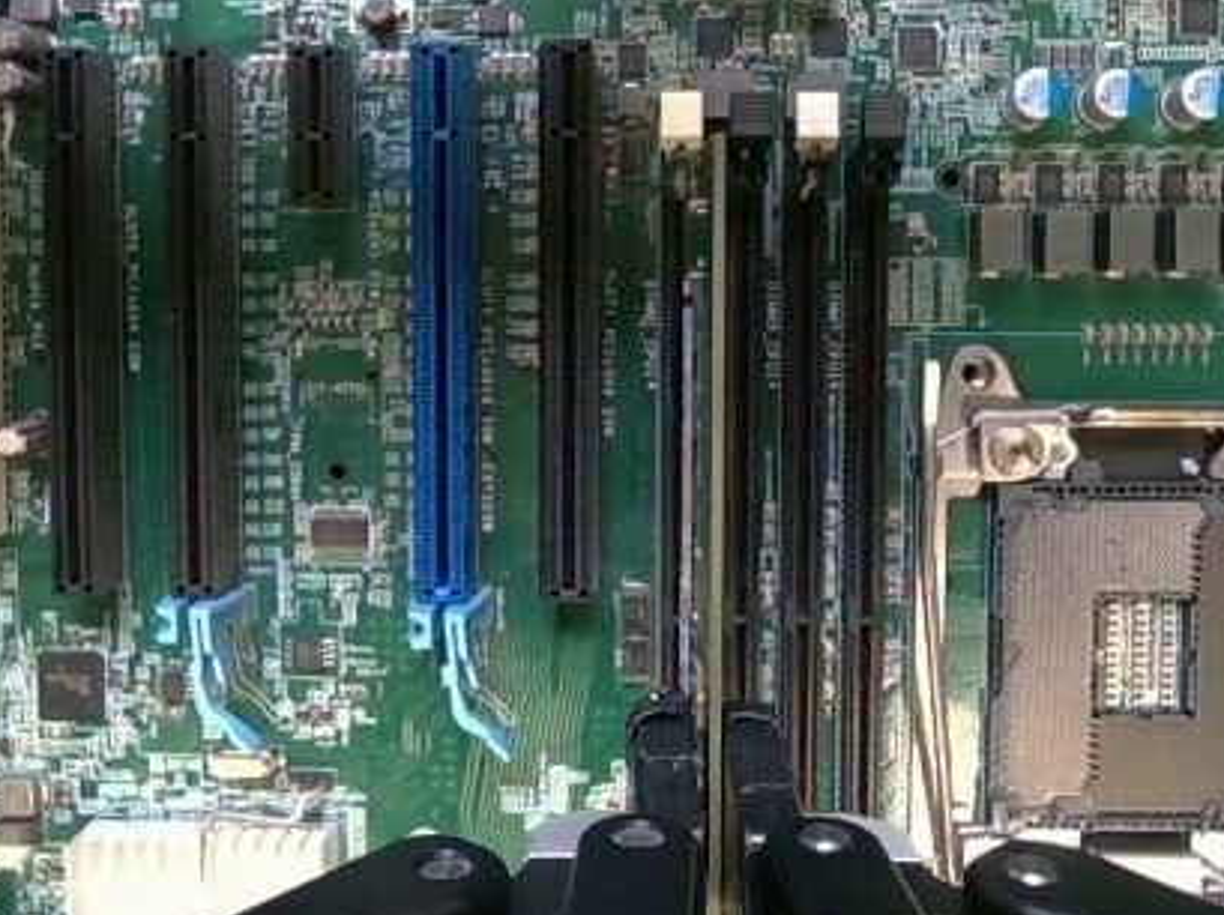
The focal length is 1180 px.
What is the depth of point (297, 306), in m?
0.198
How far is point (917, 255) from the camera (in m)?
0.194
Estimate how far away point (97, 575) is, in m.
0.193
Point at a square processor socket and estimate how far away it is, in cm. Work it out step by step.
Pixel: (1144, 596)
Endpoints: (1143, 826), (1152, 485)
Apparent size = √((1152 - 1143)² + (826 - 485)²) = 341 px
True size ≈ 5.7 cm
Depth = focal length × true size / apparent size = 1180 × 5.7 / 341 = 19.7 cm
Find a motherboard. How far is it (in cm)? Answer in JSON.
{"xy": [426, 282], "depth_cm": 19.2}
